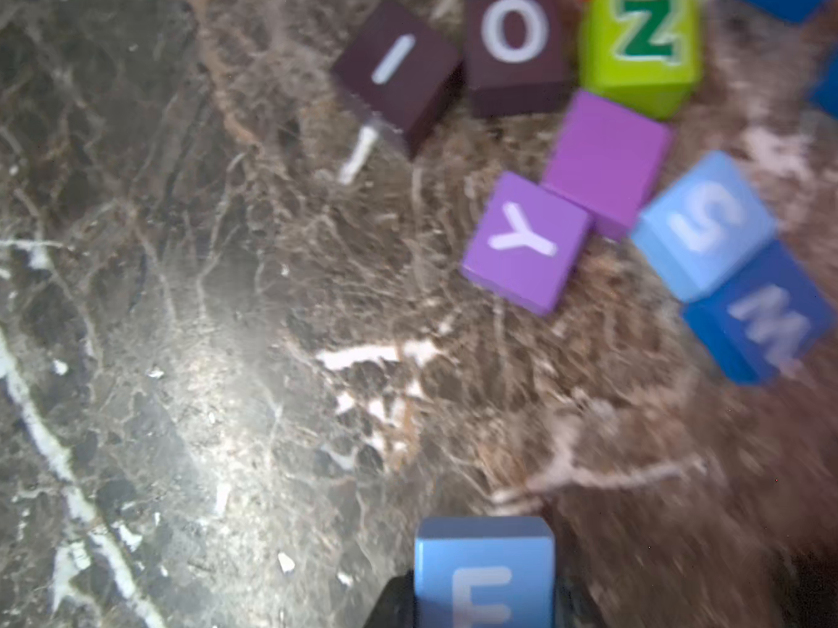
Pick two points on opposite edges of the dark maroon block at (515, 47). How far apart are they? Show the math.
Actual size: about 2.9 cm
Opposite edges: (465, 52), (564, 43)
Size in pixels = sqrt((564 - 465)^2 + (52 - 43)^2) = 99 px
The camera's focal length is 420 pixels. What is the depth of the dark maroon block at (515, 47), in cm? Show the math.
Depth = focal length * actual size / size in pixels = 420 * 2.9 / 99 = 12.3 cm
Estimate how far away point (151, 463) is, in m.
0.136
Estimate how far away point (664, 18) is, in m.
0.119
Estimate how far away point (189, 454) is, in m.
0.136
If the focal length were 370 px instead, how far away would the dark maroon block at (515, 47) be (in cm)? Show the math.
Depth = focal length * actual size / size in pixels = 370 * 2.9 / 99 = 10.8 cm
